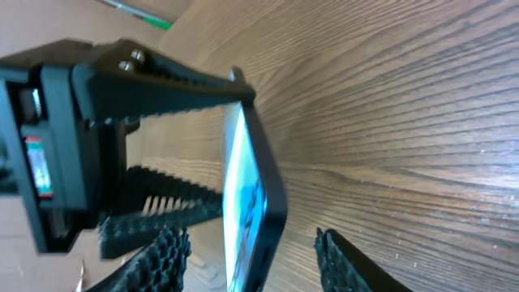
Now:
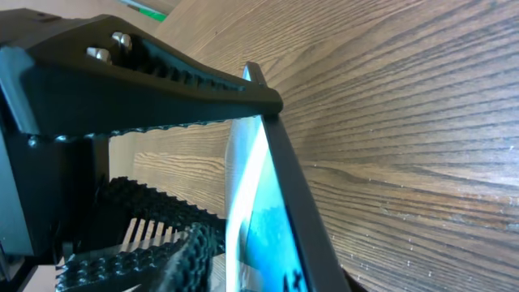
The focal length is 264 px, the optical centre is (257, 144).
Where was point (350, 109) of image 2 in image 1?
[344, 116]
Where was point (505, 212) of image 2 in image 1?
[478, 208]
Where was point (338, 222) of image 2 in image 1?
[335, 220]
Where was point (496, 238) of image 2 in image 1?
[470, 231]
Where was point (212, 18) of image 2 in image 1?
[216, 28]
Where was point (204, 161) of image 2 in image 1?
[210, 165]
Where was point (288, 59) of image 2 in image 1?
[287, 69]
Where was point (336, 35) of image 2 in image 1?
[331, 47]
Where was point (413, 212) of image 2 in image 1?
[400, 210]
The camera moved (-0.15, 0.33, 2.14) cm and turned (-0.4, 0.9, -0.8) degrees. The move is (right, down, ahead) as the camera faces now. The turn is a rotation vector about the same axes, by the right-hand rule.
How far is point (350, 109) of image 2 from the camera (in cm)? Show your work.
Same point in image 1: (344, 116)
Lens distortion: small
With the camera's turn undone = (344, 116) rotated by (0.4, -0.9, 0.8) degrees = (340, 115)
Disparity in x = 340 - 350 = -10 px
Pixels from centre = 340 - 257 = 83 px
Depth = (focal length * move right - pixels from centre * move ahead) / disparity = (264 * (-0.15) - 83 * 2.14) / (-10) = (-39.6 - 177.62) / (-10) = -217.22 / (-10) = 21.7 cm
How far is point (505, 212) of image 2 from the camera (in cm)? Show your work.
Same point in image 1: (478, 208)
Lens distortion: small
With the camera's turn undone = (478, 208) rotated by (0.4, -0.9, 0.8) degrees = (470, 208)
Disparity in x = 470 - 505 = -35 px
Pixels from centre = 470 - 257 = 213 px
Depth = (focal length * move right - pixels from centre * move ahead) / disparity = (264 * (-0.15) - 213 * 2.14) / (-35) = (-39.6 - 455.82) / (-35) = -495.42 / (-35) = 14.2 cm
